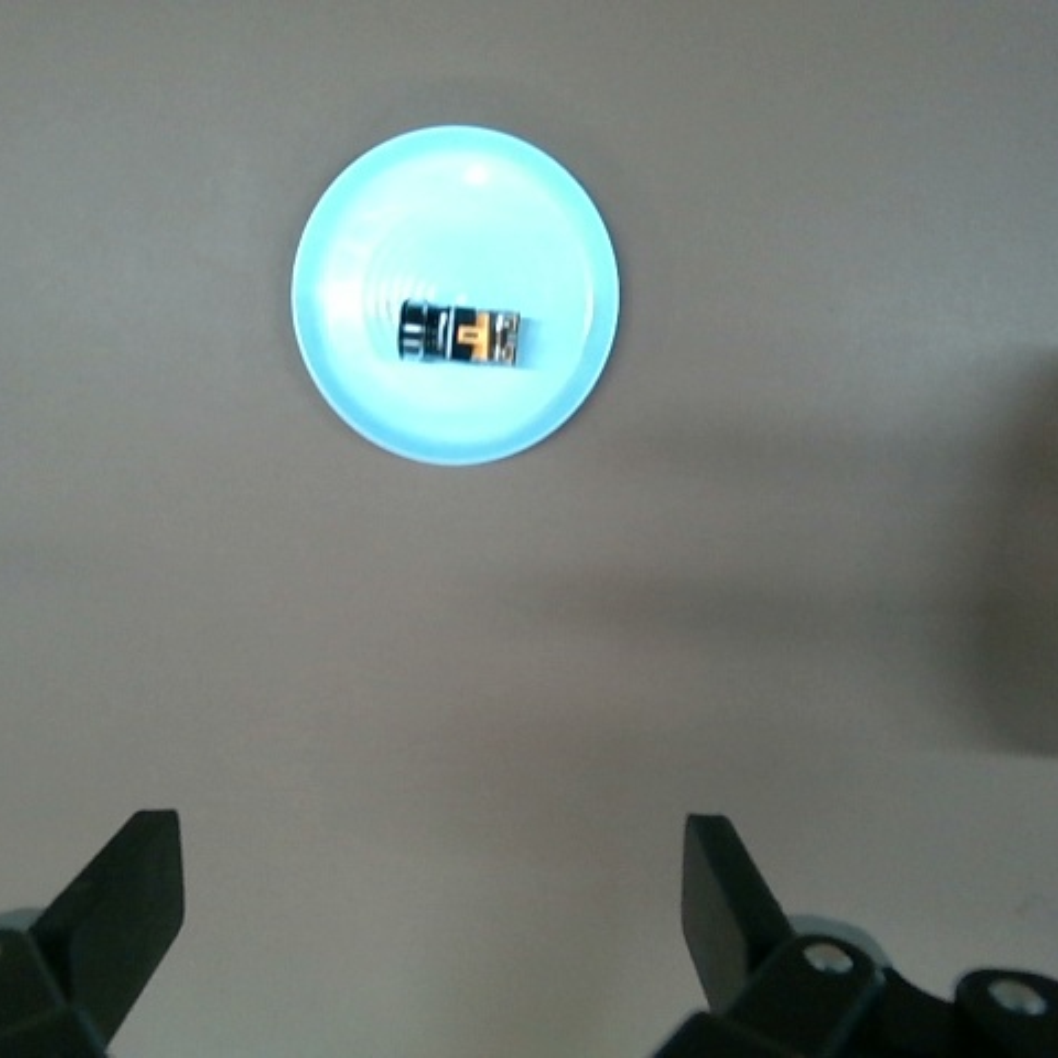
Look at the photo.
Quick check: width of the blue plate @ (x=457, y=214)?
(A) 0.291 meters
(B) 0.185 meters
B
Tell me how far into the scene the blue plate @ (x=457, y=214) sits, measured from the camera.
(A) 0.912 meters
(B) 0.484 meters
B
